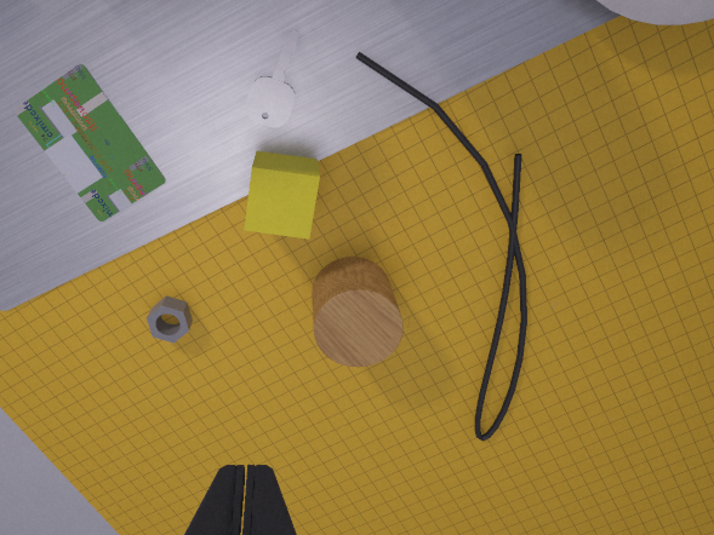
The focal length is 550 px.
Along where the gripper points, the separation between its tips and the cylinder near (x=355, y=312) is 184 millimetres.
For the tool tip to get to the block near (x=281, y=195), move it 8 millimetres right, 2 millimetres up and 193 millimetres forward.
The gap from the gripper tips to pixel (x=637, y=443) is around 406 millimetres.
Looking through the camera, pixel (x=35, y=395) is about 408 millimetres away.
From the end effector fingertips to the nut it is 261 millimetres.
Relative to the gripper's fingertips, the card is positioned 110 millimetres left, 22 millimetres up and 233 millimetres forward.
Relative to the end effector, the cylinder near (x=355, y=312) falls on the right.
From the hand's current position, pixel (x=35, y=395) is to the left.
